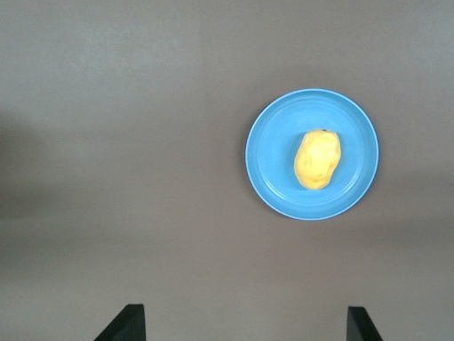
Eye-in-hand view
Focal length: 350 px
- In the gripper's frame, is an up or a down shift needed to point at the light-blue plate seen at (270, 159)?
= up
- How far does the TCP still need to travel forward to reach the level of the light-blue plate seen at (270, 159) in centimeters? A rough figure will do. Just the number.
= 38
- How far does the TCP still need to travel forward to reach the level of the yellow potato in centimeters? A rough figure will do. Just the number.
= 33
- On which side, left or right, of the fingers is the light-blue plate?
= right
